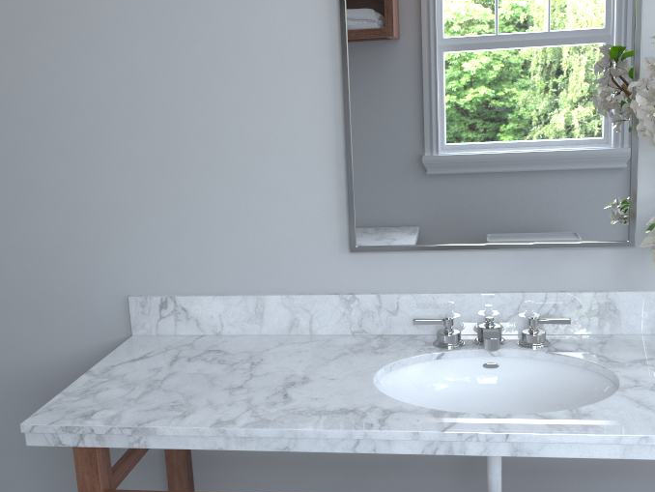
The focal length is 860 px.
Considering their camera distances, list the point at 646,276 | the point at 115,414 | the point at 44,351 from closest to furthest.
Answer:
the point at 115,414, the point at 646,276, the point at 44,351

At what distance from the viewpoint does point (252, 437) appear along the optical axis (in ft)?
5.48

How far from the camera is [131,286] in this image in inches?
91.8

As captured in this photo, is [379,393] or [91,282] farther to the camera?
[91,282]

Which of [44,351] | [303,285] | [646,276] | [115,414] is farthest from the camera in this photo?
[44,351]

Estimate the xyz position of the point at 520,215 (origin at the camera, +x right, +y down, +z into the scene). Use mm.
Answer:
(471, -75, 2107)

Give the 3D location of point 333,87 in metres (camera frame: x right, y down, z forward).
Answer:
(0.02, -0.39, 2.14)

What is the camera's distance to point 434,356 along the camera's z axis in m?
2.06

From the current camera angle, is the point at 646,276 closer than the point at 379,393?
No

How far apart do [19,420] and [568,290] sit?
158 cm

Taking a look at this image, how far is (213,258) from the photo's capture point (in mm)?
2278

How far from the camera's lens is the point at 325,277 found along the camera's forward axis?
224cm

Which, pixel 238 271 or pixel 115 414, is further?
pixel 238 271

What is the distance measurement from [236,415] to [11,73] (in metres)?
1.16

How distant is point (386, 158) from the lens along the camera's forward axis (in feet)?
6.99

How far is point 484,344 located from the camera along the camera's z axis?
1.95m

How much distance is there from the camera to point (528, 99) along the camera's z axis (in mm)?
2052

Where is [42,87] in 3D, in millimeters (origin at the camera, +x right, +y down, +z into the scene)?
(-751, -416, 2261)

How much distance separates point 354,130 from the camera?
6.98 feet

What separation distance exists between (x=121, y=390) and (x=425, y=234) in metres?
0.83

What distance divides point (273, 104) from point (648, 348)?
3.56 feet

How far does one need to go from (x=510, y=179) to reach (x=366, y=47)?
1.55 feet

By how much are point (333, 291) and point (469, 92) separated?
0.61 m
